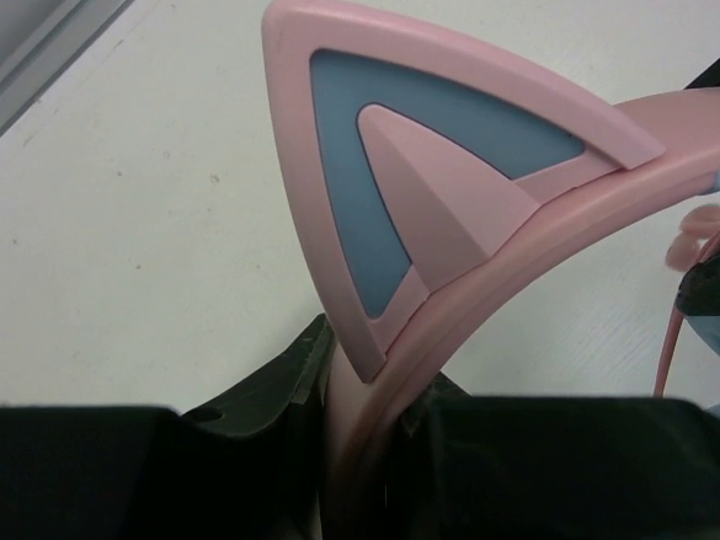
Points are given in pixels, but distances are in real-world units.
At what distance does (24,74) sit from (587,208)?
520mm

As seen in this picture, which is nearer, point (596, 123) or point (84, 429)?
point (84, 429)

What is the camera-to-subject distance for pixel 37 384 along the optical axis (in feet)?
1.335

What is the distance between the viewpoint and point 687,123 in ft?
0.212

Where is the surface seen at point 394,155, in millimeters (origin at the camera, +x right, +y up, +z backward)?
(4, 15, -61)

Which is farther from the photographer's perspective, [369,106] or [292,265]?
[292,265]

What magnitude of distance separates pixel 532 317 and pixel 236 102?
307 millimetres

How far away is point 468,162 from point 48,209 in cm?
45.0

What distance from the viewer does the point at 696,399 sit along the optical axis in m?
0.383

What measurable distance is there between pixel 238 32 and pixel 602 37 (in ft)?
1.018

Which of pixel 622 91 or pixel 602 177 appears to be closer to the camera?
pixel 602 177

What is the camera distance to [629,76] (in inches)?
15.45

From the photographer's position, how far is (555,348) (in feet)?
1.279

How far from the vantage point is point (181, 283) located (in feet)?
1.328

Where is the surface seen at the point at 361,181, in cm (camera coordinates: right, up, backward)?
(0.0, 1.2, -6.3)

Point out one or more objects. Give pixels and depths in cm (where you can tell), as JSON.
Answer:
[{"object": "thin pink cable", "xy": [668, 341]}, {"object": "pink headband", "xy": [558, 206], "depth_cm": 6.3}]

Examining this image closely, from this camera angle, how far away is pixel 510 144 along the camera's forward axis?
0.061 metres

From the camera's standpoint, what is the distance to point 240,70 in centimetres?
40.9
